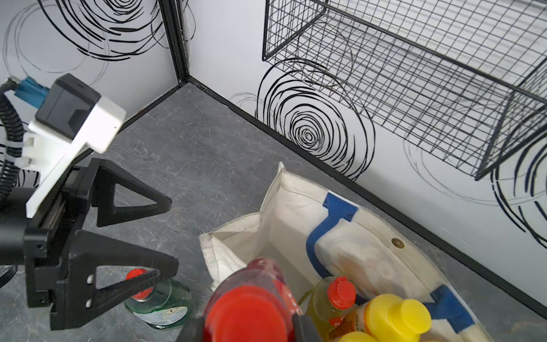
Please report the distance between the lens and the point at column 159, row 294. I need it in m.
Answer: about 0.315 metres
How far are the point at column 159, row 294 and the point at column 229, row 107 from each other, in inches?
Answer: about 20.7 inches
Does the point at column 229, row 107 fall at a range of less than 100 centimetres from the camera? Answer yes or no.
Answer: yes
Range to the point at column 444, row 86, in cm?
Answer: about 42.9 centimetres
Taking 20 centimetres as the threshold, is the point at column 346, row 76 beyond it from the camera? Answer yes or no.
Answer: yes
